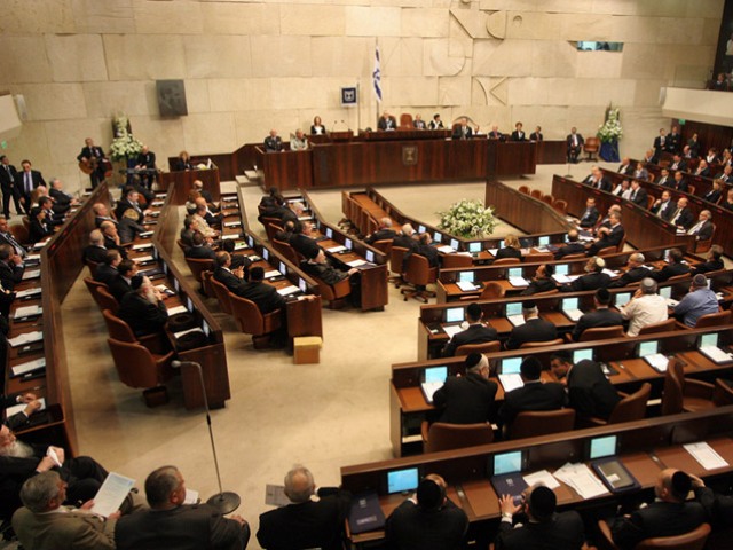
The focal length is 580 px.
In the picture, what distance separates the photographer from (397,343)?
7.84 m

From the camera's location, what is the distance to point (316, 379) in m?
6.90

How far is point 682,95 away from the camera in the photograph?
63.7ft

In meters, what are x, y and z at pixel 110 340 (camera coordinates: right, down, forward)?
(-2.65, 0.68, 5.96)

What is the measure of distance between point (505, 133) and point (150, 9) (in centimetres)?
1188

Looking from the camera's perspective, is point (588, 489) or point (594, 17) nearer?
point (588, 489)

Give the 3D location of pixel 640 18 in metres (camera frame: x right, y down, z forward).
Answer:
(9.53, -8.89, 20.00)

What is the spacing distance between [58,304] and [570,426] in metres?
7.39

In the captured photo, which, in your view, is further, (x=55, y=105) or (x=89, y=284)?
(x=55, y=105)

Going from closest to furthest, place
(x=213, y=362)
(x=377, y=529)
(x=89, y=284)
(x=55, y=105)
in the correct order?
1. (x=377, y=529)
2. (x=213, y=362)
3. (x=89, y=284)
4. (x=55, y=105)

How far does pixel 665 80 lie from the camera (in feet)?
68.2

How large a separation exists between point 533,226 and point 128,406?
9.21 metres

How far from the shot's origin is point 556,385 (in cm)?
473

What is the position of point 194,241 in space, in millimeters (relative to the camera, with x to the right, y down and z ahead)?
(-2683, -526, 8961)

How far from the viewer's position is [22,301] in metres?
7.36

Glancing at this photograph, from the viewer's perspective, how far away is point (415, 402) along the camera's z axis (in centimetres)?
509

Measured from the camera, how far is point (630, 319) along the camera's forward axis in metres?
6.52

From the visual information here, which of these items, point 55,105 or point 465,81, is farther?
point 465,81

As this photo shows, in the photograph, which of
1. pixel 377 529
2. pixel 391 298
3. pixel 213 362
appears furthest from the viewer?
pixel 391 298

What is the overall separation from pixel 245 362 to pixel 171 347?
3.15ft

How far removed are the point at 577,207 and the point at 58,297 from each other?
37.0 feet

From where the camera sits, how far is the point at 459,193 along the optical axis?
16.1 m

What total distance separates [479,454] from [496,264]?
5.03 m
